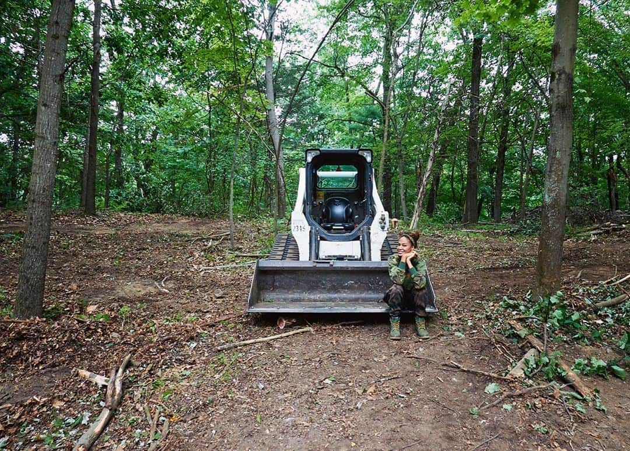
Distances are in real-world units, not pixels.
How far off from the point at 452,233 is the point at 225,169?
350 inches

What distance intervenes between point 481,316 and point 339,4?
442 inches

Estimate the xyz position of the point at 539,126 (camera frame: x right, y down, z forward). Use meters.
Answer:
(8.17, -3.59, 13.83)

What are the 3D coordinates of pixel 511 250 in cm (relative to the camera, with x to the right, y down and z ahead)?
(413, 53, 801)

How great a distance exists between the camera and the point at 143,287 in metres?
5.70

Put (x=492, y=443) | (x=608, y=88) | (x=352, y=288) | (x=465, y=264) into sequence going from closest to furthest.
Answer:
(x=492, y=443), (x=352, y=288), (x=465, y=264), (x=608, y=88)

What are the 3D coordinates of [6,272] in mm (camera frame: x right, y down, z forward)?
(-4626, 705, 5711)

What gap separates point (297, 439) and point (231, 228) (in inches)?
252

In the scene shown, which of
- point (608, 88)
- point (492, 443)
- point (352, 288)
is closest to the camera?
point (492, 443)

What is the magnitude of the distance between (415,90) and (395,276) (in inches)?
483

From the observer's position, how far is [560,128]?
3.88m

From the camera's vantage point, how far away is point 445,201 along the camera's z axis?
79.9ft

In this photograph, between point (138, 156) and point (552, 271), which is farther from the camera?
point (138, 156)

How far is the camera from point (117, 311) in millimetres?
4543

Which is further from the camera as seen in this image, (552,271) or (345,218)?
(345,218)

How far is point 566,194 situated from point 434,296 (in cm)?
173

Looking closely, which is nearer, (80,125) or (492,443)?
(492,443)

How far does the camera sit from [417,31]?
39.1 feet

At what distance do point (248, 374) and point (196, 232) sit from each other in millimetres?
7733

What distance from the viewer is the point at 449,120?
1112 cm

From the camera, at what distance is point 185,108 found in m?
13.1

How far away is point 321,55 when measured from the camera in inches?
692

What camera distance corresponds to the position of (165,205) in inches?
588
